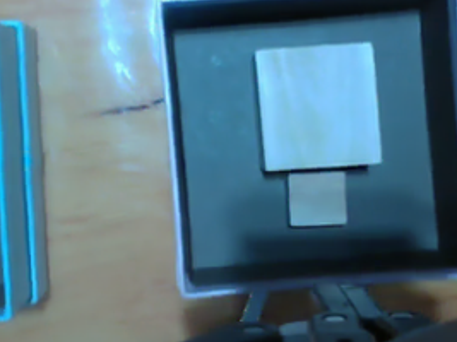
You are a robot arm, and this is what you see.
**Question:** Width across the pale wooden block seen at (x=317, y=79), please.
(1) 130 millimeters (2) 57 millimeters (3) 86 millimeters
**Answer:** 2

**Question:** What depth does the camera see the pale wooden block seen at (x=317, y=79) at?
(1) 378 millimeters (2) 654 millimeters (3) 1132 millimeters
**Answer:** 1

